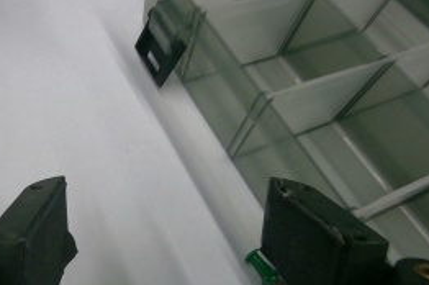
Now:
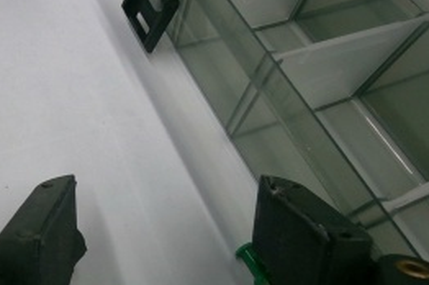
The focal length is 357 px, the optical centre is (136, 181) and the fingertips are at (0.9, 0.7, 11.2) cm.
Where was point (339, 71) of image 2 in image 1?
[321, 101]
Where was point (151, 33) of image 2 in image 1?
[161, 71]
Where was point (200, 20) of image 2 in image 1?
[202, 58]
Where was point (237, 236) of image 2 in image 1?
[242, 244]
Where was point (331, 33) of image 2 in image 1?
[313, 66]
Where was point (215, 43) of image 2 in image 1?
[214, 77]
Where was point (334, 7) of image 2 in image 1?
[315, 42]
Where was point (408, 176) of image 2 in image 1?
[380, 186]
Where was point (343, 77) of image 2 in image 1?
[324, 106]
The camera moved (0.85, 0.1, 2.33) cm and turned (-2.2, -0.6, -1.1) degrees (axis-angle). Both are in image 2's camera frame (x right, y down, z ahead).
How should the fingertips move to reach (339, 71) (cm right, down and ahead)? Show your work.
Match in image 1: (321, 101)
Lens distortion: small
With the camera's turn undone = (321, 101) rotated by (2.2, 0.6, 1.1) degrees = (329, 90)
Shift in y = 90 - 71 = 19 px
Pixels from centre = 90 - 181 = -91 px
Depth = (focal length * move down - pixels from centre * move ahead) / shift = (357 * 0.1 - (-91) * 2.33) / 19 = (35.7 - (-212.03)) / 19 = 247.73 / 19 = 13.0 cm
Right of the camera = (x - centre x) * depth / focal length = (339 - 136) * 13.0 / 357 = 7.4 cm
Down from the camera = (y - centre y) * depth / focal length = (71 - 181) * 13.0 / 357 = -4.0 cm
Offset = (right, down, depth) - fingertips = (7.4, -4.0, 13.0) - (0.9, 0.7, 11.2) = (6.5, -4.7, 1.8) cm
Would closing now pinch that exact spot? no
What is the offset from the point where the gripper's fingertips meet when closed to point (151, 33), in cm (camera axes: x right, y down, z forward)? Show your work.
Match in image 1: (161, 71)
Lens distortion: small
With the camera's turn undone = (161, 71) rotated by (2.2, 0.6, 1.1) degrees = (167, 56)
Shift in y = 56 - 33 = 23 px
Pixels from centre = 56 - 181 = -125 px
Depth = (focal length * move down - pixels from centre * move ahead) / shift = (357 * 0.1 - (-125) * 2.33) / 23 = (35.7 - (-291.25)) / 23 = 326.95 / 23 = 14.2 cm
Right of the camera = (x - centre x) * depth / focal length = (151 - 136) * 14.2 / 357 = 0.6 cm
Down from the camera = (y - centre y) * depth / focal length = (33 - 181) * 14.2 / 357 = -5.9 cm
Offset = (right, down, depth) - fingertips = (0.6, -5.9, 14.2) - (0.9, 0.7, 11.2) = (-0.3, -6.6, 3.0) cm
Would closing now pinch that exact spot? no
